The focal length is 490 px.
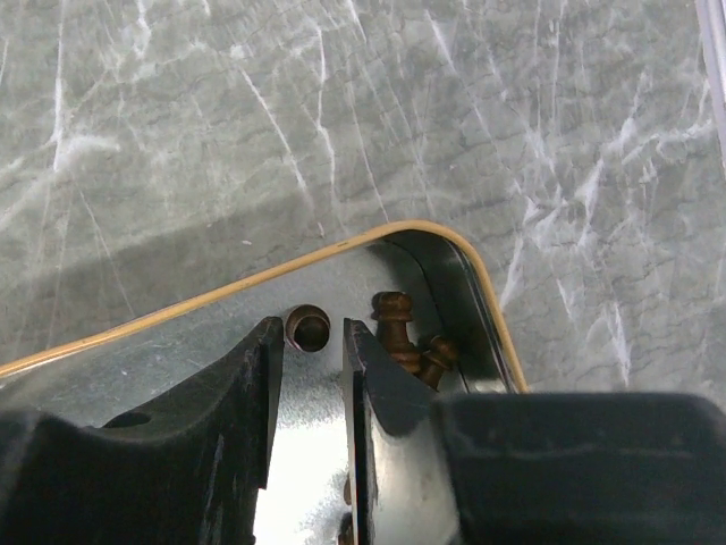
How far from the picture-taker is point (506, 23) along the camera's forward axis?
19.7 cm

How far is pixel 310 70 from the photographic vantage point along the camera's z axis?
0.183 metres

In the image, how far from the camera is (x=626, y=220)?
203 millimetres

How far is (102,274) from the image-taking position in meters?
0.168

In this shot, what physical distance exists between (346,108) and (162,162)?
0.232ft

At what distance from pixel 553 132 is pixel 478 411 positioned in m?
0.189

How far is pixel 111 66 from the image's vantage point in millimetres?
171

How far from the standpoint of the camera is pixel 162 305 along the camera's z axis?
171 millimetres

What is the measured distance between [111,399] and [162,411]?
0.337 feet

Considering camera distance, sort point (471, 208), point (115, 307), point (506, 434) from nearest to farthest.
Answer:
point (506, 434), point (115, 307), point (471, 208)

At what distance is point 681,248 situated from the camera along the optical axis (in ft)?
0.678

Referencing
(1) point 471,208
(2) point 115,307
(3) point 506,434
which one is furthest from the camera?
(1) point 471,208

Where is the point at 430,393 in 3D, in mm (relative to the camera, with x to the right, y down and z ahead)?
(12, 22, 90)

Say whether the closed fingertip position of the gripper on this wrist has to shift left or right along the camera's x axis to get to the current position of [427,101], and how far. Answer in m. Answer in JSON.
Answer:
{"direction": "right", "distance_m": 0.040}

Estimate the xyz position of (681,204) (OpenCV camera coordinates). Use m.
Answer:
(0.129, -0.028, 0.207)

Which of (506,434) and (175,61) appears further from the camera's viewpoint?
(175,61)

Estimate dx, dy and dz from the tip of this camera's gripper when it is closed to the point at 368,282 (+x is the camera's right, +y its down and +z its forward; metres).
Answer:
(0.017, -0.014, 0.033)

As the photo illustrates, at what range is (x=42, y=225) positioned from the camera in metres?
0.165

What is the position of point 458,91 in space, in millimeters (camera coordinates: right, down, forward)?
(37, -70, 193)

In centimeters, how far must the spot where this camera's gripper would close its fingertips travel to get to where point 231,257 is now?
4.8

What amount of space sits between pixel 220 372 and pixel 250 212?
88 millimetres

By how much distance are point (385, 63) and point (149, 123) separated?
0.298 feet

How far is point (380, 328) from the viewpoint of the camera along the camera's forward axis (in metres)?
0.175

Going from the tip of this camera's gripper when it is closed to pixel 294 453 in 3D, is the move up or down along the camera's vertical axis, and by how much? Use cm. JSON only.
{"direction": "down", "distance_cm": 4.7}

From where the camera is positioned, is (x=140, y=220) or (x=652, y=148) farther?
(x=652, y=148)

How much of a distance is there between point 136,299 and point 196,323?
0.023 metres
